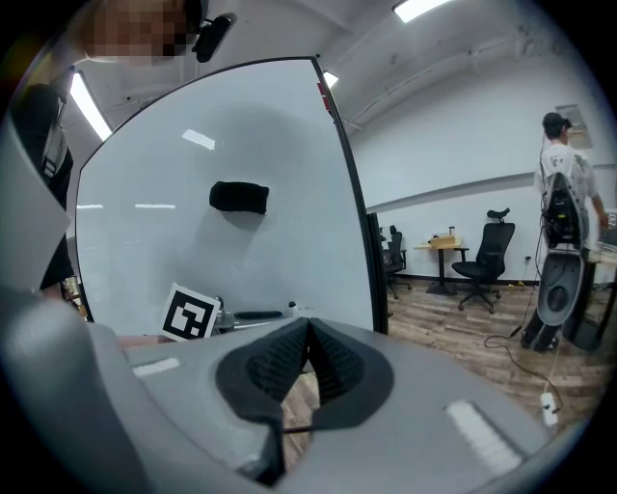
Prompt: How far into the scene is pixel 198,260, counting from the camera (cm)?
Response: Close to 27.5 cm.

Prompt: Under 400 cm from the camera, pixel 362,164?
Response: yes

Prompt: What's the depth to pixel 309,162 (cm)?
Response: 29.8 cm from the camera.

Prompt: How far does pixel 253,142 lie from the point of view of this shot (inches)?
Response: Roughly 11.0 in from the viewpoint.

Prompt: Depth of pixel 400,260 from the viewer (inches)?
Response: That's 89.1 in.

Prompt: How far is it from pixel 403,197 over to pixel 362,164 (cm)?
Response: About 110.0 cm.

